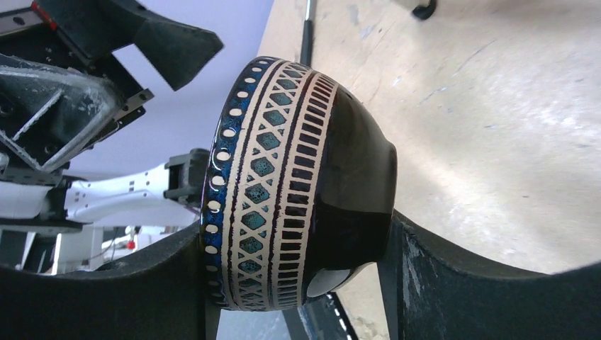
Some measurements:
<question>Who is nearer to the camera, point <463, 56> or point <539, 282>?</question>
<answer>Point <539, 282>.</answer>
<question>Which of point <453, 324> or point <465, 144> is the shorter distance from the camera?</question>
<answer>Point <453, 324>.</answer>
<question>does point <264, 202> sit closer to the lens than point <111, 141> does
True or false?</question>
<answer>True.</answer>
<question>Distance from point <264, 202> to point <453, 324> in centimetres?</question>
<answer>Approx. 5.6 centimeters.</answer>
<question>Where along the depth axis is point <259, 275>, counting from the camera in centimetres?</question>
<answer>Approx. 9.5 centimeters.</answer>
